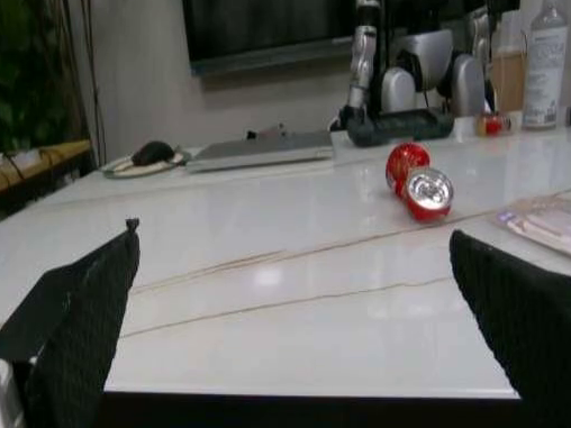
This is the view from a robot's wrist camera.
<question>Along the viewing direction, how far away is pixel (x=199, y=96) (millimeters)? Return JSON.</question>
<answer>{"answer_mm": 2607}</answer>
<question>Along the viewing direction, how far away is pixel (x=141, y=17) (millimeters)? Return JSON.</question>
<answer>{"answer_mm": 2520}</answer>
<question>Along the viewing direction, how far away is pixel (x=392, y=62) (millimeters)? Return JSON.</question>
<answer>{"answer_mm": 1106}</answer>
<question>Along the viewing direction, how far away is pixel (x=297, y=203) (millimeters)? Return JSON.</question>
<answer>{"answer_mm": 533}</answer>
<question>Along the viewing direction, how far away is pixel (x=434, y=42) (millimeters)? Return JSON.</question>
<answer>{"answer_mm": 1051}</answer>
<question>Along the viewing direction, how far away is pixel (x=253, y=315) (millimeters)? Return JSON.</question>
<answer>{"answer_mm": 313}</answer>
